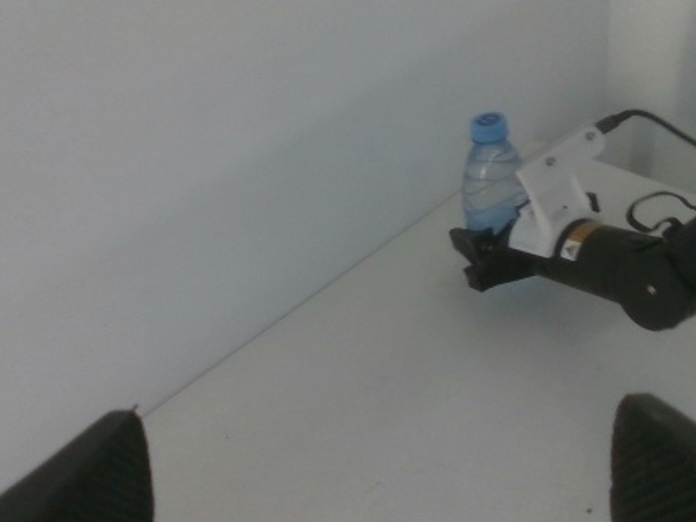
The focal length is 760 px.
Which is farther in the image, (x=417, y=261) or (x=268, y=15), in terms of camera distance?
(x=417, y=261)

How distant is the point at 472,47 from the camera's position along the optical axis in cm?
75.8

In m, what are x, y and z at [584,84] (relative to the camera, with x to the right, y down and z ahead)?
(0.289, -0.215, 0.921)

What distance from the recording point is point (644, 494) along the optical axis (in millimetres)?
105

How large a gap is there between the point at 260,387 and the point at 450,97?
34.6 cm

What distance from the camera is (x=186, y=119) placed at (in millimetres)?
579

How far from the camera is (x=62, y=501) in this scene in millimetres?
88

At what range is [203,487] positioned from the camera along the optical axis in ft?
2.042

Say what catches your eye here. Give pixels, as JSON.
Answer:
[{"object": "water bottle", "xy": [494, 173]}]

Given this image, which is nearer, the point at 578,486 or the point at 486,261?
the point at 578,486

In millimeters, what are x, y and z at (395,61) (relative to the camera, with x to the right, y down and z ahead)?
(44, -184, 696)

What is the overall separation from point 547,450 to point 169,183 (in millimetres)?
356

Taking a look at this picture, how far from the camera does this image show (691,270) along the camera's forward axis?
1.623 feet

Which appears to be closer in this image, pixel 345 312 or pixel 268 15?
pixel 268 15

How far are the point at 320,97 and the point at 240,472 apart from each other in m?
0.324

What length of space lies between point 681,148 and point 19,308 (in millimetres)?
779

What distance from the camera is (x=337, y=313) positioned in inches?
29.20

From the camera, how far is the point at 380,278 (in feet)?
2.511
